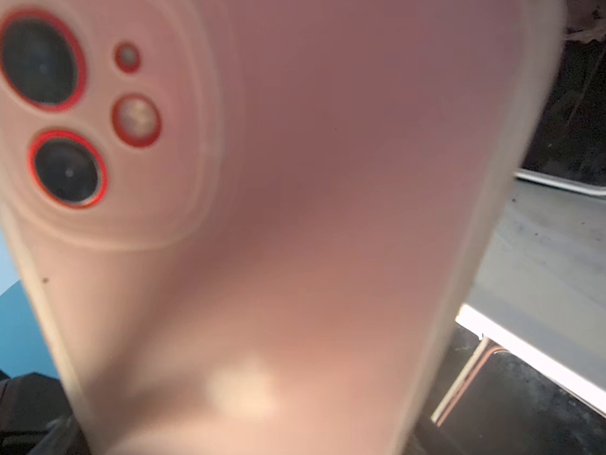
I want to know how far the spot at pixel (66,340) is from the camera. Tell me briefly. The spot at pixel (66,340) is at a depth of 0.061 metres.
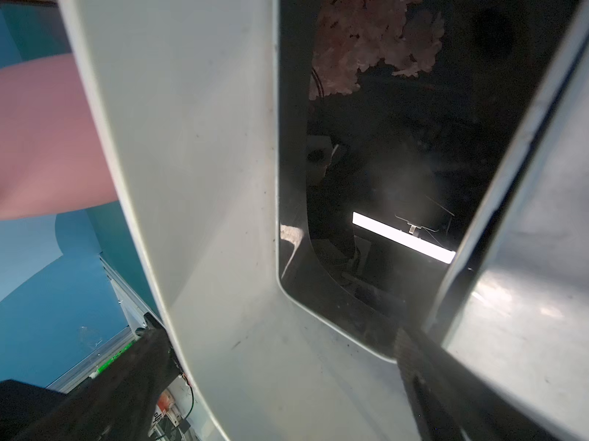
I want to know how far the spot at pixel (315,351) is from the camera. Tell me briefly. The spot at pixel (315,351) is at a depth of 0.144 metres.
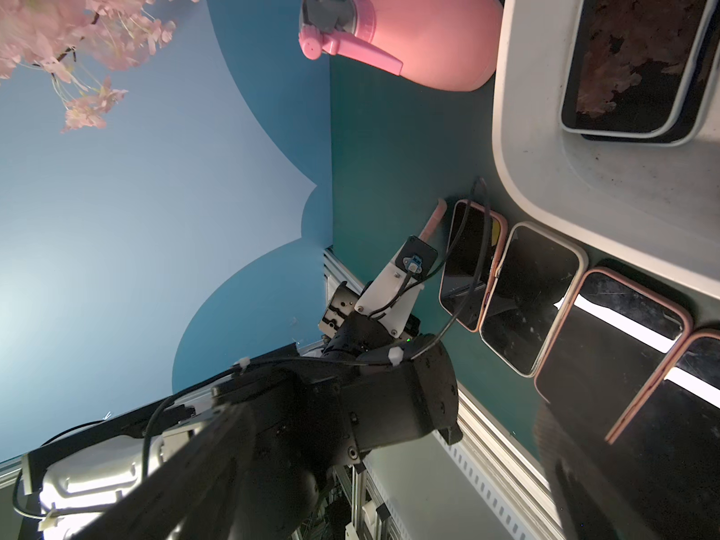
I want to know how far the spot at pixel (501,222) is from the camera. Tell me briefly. The spot at pixel (501,222) is at a depth of 0.304 metres.
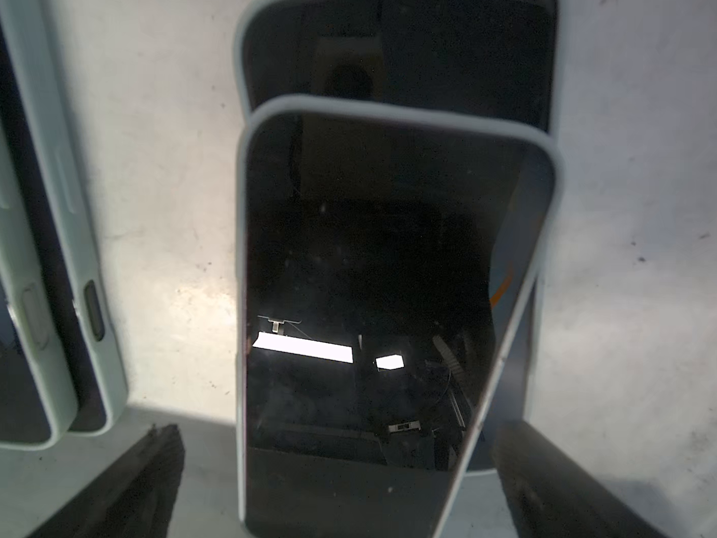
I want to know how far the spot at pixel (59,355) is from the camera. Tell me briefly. The spot at pixel (59,355) is at a depth of 0.099 metres.
